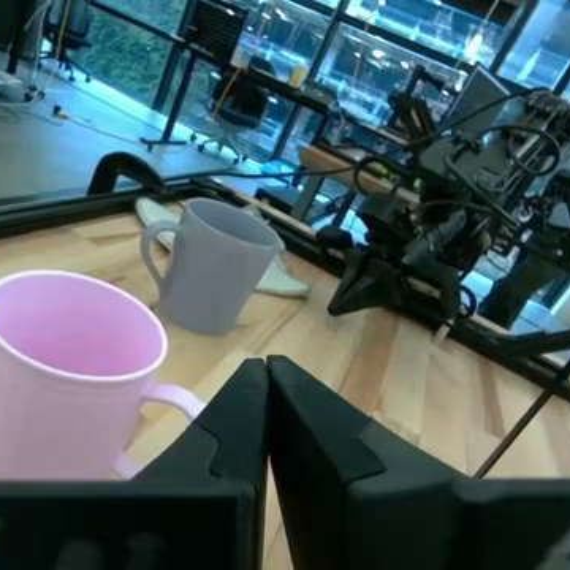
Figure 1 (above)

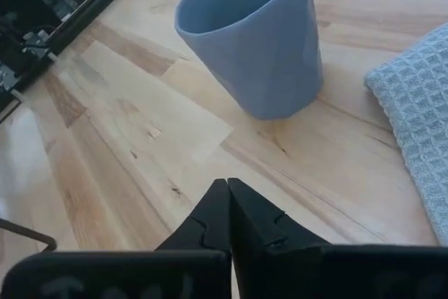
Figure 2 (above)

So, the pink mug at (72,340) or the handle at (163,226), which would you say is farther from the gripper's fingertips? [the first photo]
the handle
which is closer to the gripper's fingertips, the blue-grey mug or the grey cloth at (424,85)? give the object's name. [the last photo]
the grey cloth
